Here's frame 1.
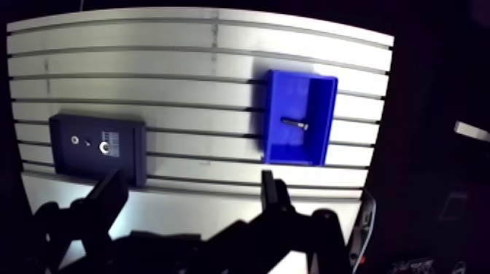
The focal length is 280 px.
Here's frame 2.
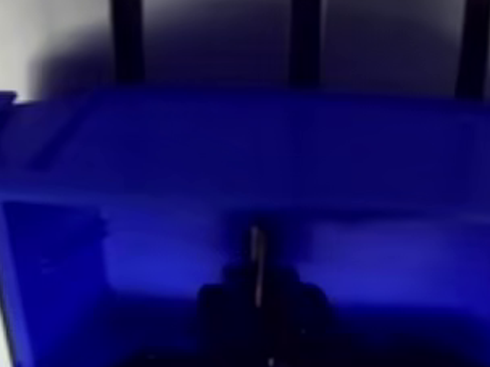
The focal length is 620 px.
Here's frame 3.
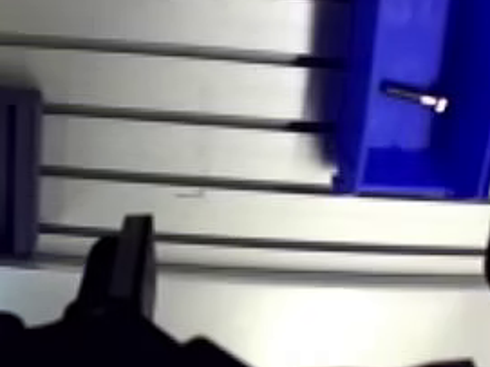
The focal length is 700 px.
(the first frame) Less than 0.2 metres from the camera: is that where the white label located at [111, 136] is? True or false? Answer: false
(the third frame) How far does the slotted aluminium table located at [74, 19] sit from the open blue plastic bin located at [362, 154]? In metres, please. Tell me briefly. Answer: They're about 0.218 metres apart.
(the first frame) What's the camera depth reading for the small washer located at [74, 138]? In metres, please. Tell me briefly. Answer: 0.494 metres.
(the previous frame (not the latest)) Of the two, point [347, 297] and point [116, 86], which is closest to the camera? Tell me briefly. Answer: Should be point [116, 86].
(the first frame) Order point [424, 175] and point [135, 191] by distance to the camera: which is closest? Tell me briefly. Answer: Point [135, 191] is nearer.
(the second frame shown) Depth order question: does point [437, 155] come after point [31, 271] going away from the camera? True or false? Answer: false
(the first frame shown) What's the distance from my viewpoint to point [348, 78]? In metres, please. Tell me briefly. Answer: About 0.475 metres from the camera.
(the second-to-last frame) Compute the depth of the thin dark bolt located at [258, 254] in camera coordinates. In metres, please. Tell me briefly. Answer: It's 0.180 metres away.
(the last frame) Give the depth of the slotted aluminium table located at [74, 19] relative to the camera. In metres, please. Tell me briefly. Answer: Depth: 0.466 metres.
